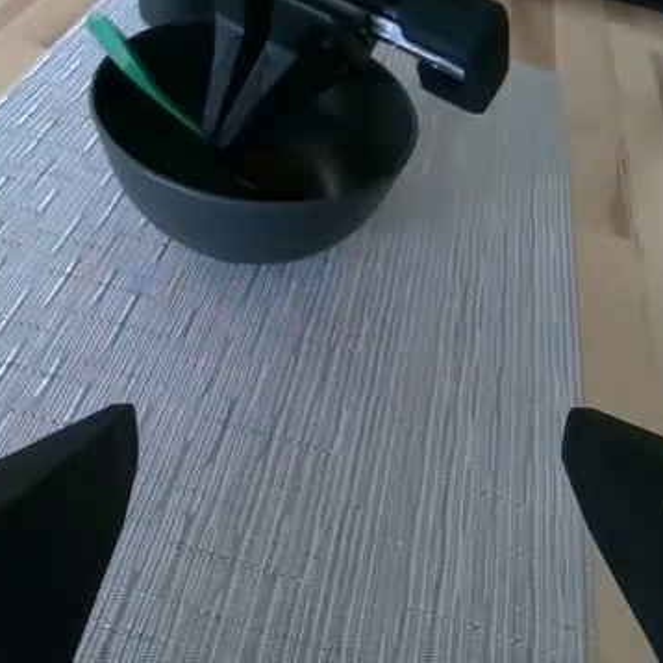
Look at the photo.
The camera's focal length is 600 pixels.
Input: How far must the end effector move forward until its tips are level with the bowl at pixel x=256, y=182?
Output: 25.1 centimeters
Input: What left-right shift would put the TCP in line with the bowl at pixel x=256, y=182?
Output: 4.0 centimeters to the left
